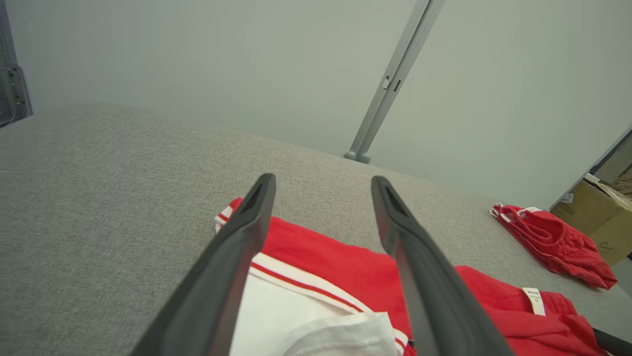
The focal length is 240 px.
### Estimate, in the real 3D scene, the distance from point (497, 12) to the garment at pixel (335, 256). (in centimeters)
72.9

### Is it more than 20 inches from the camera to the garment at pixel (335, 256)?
no

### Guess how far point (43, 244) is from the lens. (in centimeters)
16.3

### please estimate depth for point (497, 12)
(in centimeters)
57.6

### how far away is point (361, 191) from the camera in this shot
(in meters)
0.356

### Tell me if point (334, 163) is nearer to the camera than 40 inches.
yes

